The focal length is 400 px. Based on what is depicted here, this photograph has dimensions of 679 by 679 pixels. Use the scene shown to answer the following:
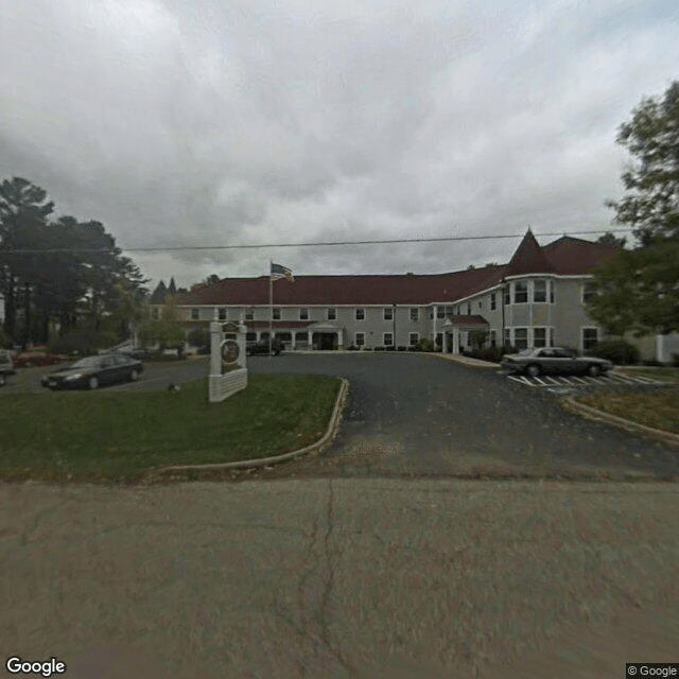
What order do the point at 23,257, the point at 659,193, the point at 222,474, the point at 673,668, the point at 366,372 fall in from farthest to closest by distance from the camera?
the point at 23,257 > the point at 366,372 > the point at 659,193 > the point at 222,474 > the point at 673,668

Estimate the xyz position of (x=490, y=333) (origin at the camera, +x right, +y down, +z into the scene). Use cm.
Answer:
(1157, -45, 3059)

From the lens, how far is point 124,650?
2307 mm

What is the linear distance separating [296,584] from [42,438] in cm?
724

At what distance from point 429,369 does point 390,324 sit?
26.1 m

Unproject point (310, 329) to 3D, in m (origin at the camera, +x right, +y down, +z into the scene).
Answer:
(-3.26, -1.13, 44.72)

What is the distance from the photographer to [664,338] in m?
23.3

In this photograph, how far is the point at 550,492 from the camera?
187 inches

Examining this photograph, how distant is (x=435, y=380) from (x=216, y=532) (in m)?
13.4

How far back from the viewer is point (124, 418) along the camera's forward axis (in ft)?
29.3

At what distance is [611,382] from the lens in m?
15.9

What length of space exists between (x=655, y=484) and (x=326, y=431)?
510 cm

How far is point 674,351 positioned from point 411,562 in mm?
27343

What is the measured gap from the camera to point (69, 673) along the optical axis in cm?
217

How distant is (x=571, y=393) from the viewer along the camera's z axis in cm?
1321

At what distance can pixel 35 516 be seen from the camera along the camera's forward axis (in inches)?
168

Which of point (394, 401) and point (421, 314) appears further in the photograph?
point (421, 314)

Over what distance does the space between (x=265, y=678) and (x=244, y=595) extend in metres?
0.76

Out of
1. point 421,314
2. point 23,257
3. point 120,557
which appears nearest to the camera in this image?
point 120,557

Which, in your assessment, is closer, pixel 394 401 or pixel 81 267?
pixel 394 401

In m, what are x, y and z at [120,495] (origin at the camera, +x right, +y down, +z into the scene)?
(-2.65, 1.89, 4.84)

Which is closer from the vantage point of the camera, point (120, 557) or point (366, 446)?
point (120, 557)

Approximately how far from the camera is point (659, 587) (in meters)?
2.85
